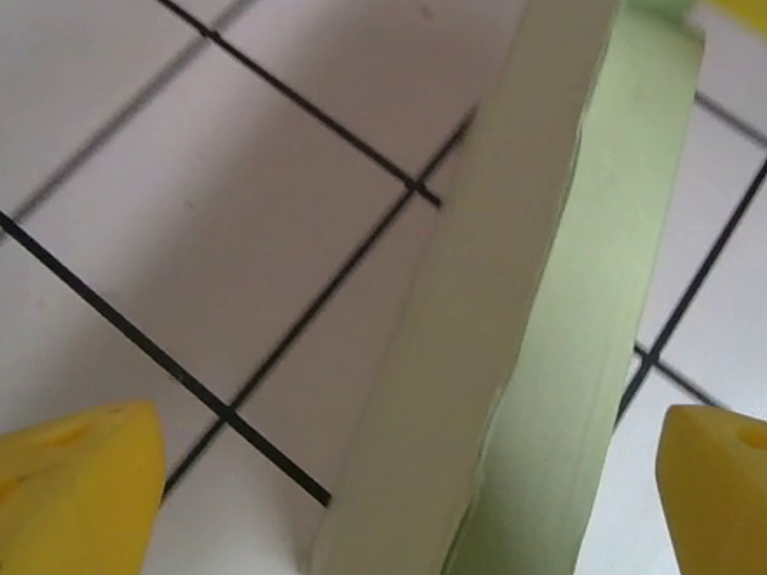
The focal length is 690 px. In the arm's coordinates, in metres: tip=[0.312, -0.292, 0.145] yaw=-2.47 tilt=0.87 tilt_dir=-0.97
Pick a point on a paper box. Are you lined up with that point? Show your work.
Paper box: at (543, 290)
Spot straight below the gripper: (372, 464)
Offset right in the image ≈ 0.027 m
Offset up in the image ≈ 0.027 m
Image right, in the arm's axes = (cos(yaw), sin(yaw)) = (cos(-2.47), sin(-2.47)) = (-0.783, -0.622)
Image up, in the arm's axes = (-sin(yaw), cos(yaw)) = (0.622, -0.783)
Move = offset right · image right + offset up · image up = 0.027 · (-0.783, -0.622) + 0.027 · (0.622, -0.783) = (-0.004, -0.038) m
Target = tip + move = (0.312, -0.292) + (-0.004, -0.038) = (0.308, -0.330) m
Distance to move = √((-0.004)² + (-0.038)²) = 0.038 m
Lined up (within 0.02 m)? 0.038 ≥ 0.02, so no
